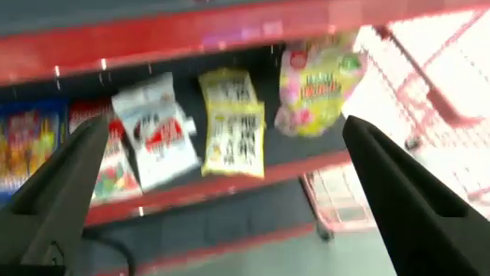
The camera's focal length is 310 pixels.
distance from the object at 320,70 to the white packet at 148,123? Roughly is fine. roughly 37 centimetres
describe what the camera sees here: A blurry, tilted view of colorful packets on a dark shelf with red edges, with a wire shopping cart on the right and dark gripper fingers at the sides.
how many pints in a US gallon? 8 pints
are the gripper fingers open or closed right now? The gripper fingers are open, with a wide gap between them.
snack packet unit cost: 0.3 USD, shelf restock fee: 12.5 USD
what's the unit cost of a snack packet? 0.3 USD
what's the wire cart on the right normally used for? It's used to carry goods around while shopping.
